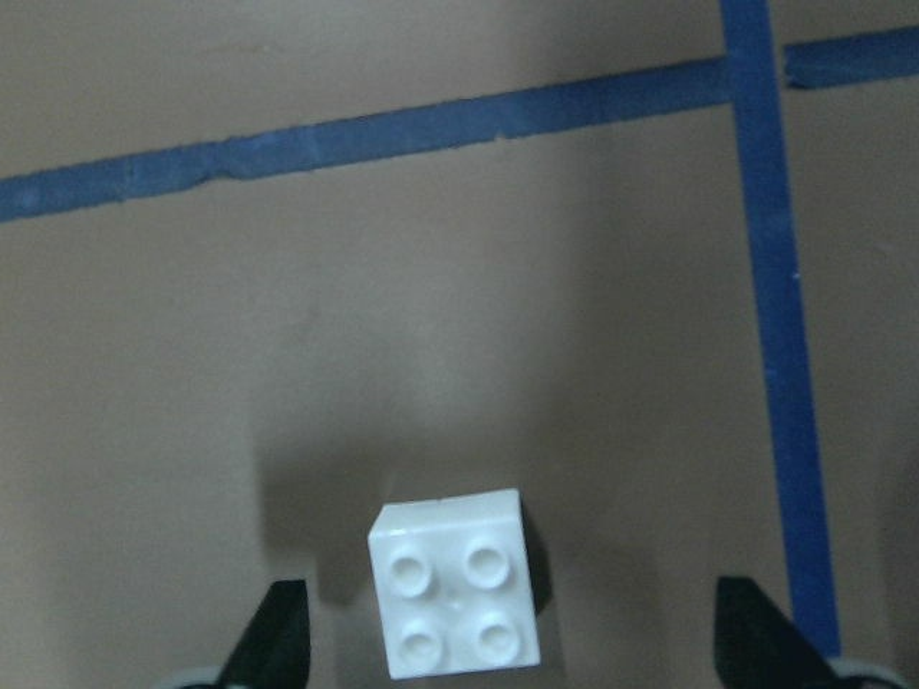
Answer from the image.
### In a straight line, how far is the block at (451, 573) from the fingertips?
Around 0.026m to the block at (451, 573).

